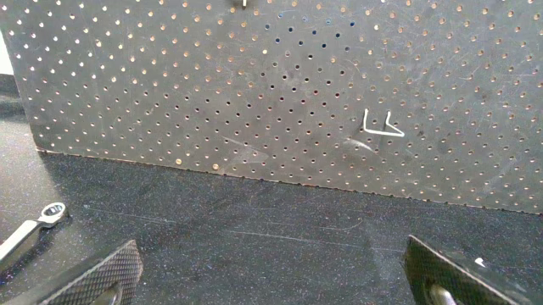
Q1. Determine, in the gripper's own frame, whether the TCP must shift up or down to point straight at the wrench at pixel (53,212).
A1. down

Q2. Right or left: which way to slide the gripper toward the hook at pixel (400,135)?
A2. right

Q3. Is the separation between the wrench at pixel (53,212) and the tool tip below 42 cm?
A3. yes

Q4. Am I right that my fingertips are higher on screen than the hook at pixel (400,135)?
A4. no

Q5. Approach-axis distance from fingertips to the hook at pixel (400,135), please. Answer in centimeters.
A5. approx. 24.2 cm

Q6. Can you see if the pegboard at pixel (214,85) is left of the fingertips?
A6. yes

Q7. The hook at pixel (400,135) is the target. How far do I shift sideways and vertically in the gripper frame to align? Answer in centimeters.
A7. right 14.6 cm, then down 5.3 cm

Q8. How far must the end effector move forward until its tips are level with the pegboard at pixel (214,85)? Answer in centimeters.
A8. approx. 25.9 cm

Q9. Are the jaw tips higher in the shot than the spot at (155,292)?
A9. yes

